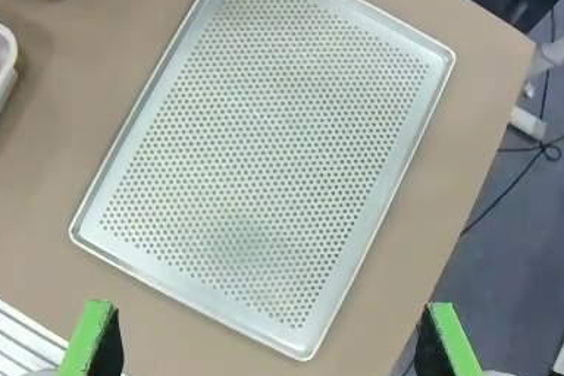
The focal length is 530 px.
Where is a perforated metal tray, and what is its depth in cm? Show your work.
Location: (247, 181)
Edges: (147, 85), (383, 211)
Apparent span = √((383 - 147)² + (211 - 85)²) = 268 px
Real span ≈ 30.5 cm
Distance = focal length · real span / apparent span = 530 · 30.5 / 268 = 60.3 cm
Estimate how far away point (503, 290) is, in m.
1.494
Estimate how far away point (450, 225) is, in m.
0.603
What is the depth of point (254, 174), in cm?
59.4
